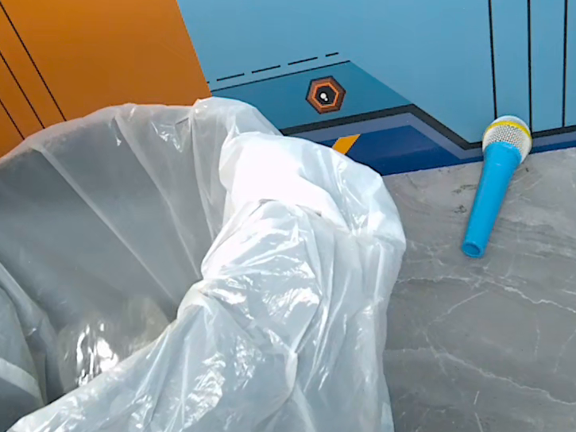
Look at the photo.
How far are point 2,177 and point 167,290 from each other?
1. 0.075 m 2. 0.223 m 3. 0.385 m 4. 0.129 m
4.
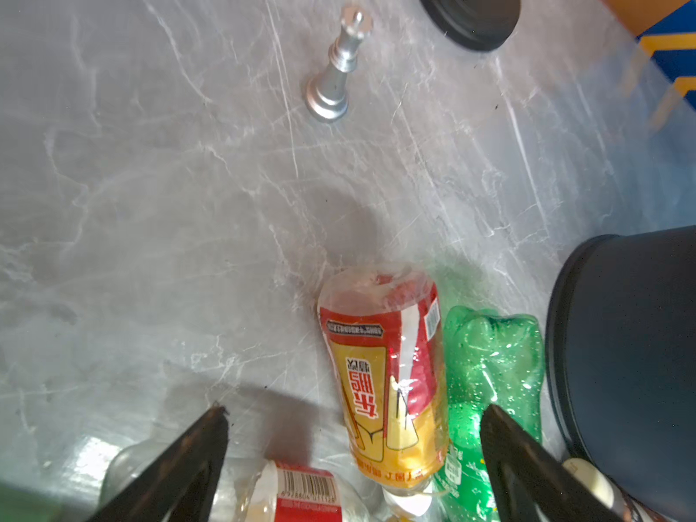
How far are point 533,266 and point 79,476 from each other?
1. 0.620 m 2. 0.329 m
2.
